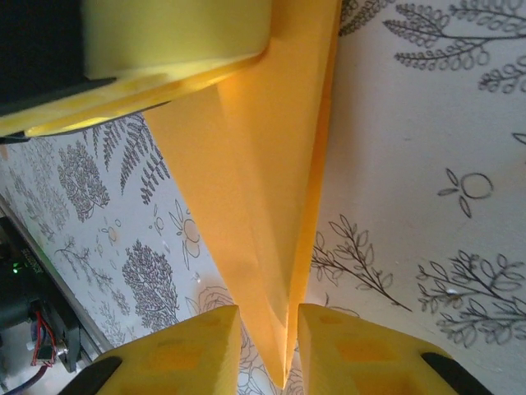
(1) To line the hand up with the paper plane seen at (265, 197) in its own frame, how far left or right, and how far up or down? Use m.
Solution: 0.001 left; 0.032 up
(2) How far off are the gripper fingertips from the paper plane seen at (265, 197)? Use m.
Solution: 0.035
